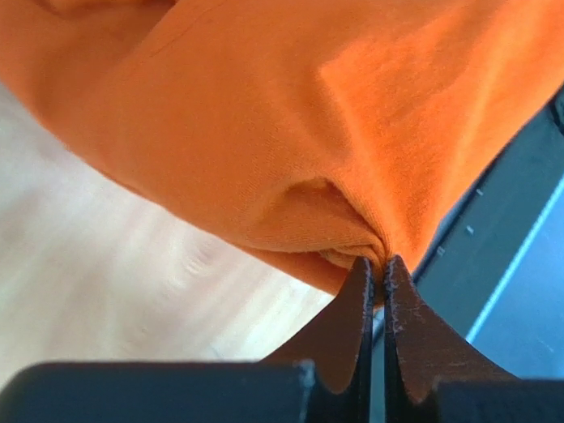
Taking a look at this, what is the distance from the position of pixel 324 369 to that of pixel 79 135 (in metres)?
0.197

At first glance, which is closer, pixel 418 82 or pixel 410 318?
pixel 410 318

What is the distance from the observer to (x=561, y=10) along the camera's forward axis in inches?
6.33

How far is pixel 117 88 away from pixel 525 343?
1.898 ft

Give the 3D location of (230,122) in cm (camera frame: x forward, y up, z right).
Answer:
(16.6, 2.7, -1.5)

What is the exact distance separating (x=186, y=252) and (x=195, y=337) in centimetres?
5.9

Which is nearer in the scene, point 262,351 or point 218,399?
point 218,399

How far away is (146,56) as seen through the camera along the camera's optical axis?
228 millimetres

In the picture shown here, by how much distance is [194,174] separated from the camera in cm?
17.1

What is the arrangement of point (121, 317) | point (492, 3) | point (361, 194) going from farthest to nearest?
point (121, 317), point (492, 3), point (361, 194)

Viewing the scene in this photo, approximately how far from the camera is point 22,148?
270mm

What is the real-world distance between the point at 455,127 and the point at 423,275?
13.38 inches

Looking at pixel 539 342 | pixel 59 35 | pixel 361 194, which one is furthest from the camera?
pixel 539 342

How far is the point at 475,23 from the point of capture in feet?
0.500

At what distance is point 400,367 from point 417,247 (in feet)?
0.247

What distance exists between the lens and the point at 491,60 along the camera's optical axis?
0.152m

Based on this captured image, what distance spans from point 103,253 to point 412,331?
0.799 feet

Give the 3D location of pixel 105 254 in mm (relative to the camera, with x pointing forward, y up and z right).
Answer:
(305, -23, -92)

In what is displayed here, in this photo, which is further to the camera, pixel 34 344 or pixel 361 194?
pixel 34 344

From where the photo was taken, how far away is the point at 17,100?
10.35 inches

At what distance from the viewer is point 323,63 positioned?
0.147m

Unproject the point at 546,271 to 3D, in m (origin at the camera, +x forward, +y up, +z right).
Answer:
(0.603, -0.075, 0.325)

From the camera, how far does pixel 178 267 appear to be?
0.331m
